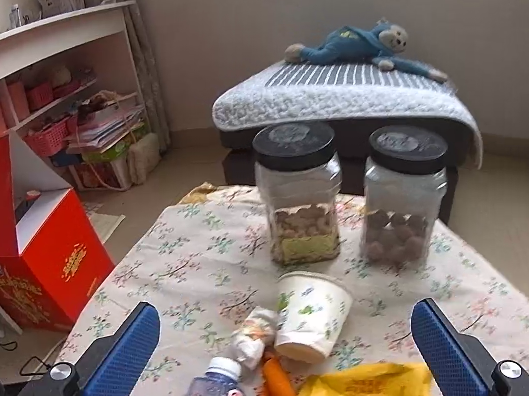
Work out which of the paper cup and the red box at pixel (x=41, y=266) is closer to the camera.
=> The paper cup
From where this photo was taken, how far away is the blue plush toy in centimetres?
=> Around 76.8 cm
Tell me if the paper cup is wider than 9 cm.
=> Nope
